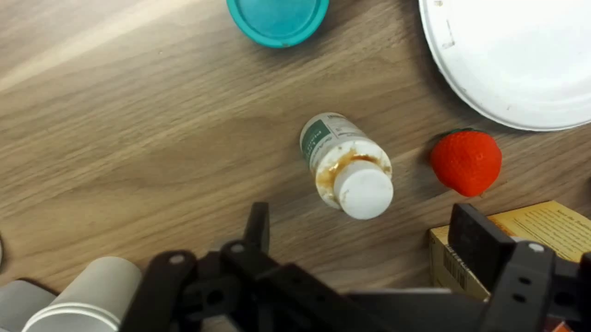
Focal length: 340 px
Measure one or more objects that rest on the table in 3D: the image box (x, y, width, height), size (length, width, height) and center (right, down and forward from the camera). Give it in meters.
- white plastic bottle: [300, 113, 93, 106], [0.038, 0.037, 0.095], [0.025, -0.008, 0.203] m

